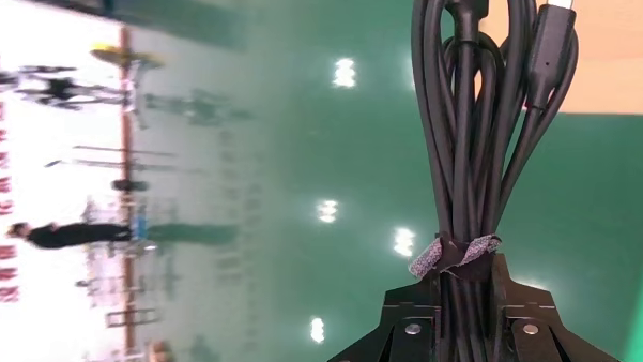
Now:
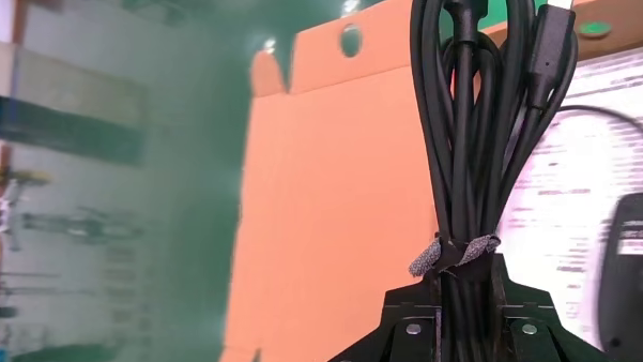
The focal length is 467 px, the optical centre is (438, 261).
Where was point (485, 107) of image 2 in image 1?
moved
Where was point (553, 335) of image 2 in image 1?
on the gripper
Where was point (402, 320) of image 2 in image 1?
on the gripper
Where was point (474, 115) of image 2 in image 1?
moved
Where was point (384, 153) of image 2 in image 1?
out of view
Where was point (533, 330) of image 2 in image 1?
on the gripper
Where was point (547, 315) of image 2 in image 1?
on the gripper
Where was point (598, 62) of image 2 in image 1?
out of view
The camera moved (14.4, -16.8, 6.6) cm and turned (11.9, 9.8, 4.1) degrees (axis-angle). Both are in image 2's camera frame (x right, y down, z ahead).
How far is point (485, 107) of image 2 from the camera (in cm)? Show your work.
In image 1: it moved, so can't triangulate
Depth by eye ≈ 14.2 cm
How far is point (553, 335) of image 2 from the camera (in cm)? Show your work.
In image 1: it moves with the camera, so can't triangulate
Depth by eye ≈ 12.2 cm
